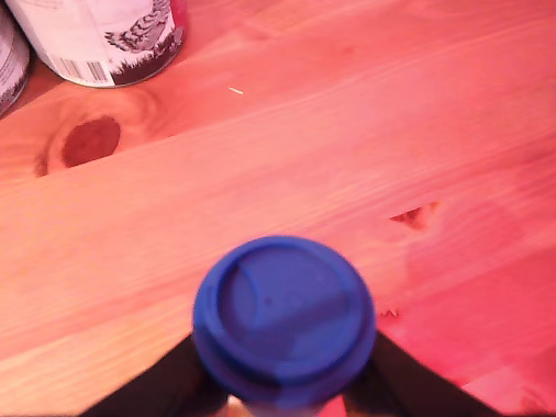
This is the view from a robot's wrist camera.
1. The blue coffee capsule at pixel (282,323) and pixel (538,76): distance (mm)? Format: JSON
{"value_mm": 295}
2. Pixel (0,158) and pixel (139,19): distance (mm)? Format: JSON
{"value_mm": 111}
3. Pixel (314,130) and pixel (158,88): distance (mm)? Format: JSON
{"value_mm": 97}
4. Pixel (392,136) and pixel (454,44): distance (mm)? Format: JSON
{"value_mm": 81}
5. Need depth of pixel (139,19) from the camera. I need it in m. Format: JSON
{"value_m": 0.257}
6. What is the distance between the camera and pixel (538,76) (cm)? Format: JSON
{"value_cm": 31.4}
